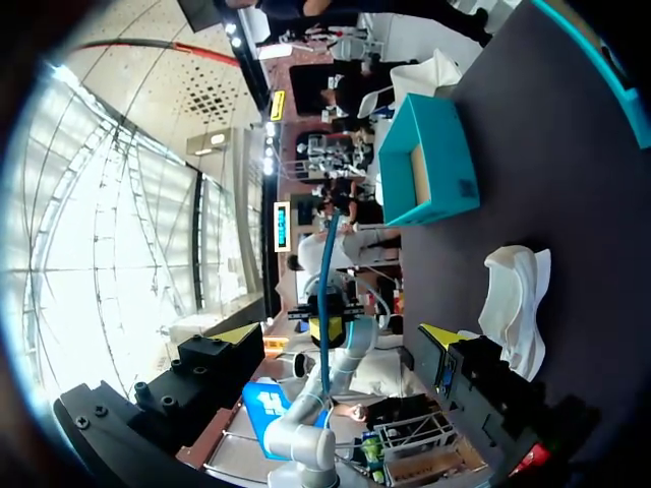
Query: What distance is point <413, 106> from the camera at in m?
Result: Maybe 0.40 meters.
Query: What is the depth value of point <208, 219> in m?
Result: It's 5.41 meters away.
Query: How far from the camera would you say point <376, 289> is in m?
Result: That's 2.70 meters.
